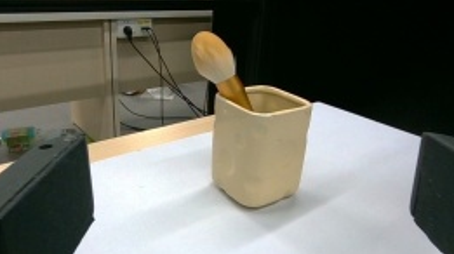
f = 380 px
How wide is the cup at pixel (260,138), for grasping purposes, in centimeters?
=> I'd put it at 10.0 centimeters.
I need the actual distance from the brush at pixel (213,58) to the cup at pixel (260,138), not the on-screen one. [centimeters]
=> Roughly 9.2 centimeters.
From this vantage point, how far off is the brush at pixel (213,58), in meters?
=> 0.375 meters.
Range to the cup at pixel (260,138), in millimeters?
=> 361 millimeters, roughly.
